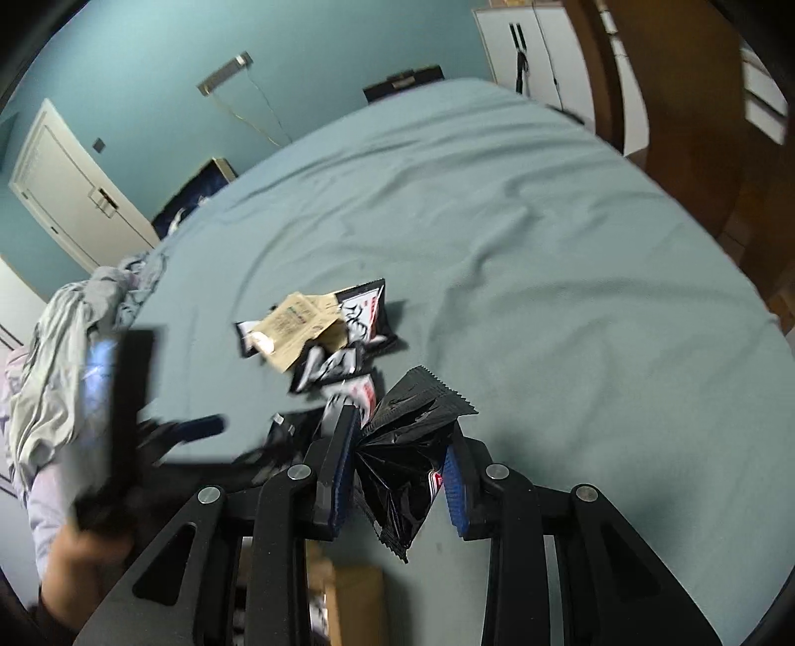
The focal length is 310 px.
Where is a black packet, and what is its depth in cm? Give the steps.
Location: (362, 310)
Opposite edges: (359, 285), (378, 354)
Apparent span = sqrt((378 - 359)**2 + (354 - 285)**2) = 72 px
Physical span ~ 6.3 cm
Distance from the camera = focal length * physical span / apparent span = 310 * 6.3 / 72 = 27.1 cm
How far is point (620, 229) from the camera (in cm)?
23.1
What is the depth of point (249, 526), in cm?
6.2
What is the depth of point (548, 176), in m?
0.30
